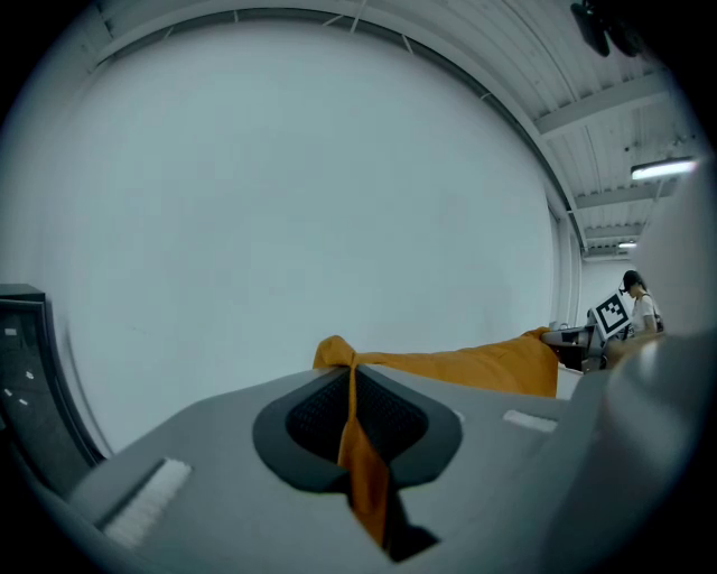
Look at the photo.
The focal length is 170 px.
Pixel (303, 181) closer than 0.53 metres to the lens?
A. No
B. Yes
B. Yes
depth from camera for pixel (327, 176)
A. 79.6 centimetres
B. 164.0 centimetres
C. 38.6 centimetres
C. 38.6 centimetres
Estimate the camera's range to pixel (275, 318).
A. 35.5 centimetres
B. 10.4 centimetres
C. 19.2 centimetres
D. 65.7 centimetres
A. 35.5 centimetres
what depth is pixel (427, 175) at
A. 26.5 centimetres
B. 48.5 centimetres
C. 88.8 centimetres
B. 48.5 centimetres
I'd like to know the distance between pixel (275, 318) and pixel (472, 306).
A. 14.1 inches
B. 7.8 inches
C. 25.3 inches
C. 25.3 inches
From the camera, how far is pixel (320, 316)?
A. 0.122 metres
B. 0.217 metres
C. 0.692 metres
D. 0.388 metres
D. 0.388 metres
